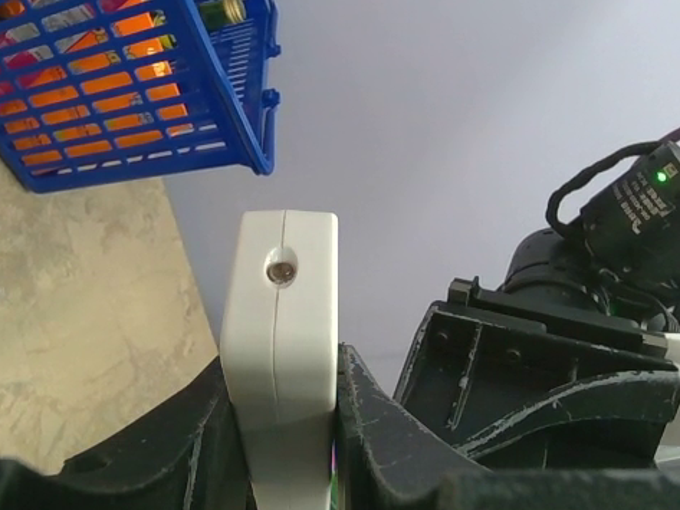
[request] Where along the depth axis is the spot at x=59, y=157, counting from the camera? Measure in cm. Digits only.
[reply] 43.6
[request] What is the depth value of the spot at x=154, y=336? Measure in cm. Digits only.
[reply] 61.6
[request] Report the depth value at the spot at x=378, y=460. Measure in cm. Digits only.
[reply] 7.2
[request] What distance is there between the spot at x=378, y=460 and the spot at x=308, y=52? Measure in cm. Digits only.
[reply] 72.5
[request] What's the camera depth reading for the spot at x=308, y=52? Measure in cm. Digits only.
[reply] 73.3
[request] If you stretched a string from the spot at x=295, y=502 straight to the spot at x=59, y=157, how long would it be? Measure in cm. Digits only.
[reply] 39.0
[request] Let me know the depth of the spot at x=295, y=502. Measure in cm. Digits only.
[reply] 13.9
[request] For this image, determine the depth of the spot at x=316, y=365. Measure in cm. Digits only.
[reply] 9.5
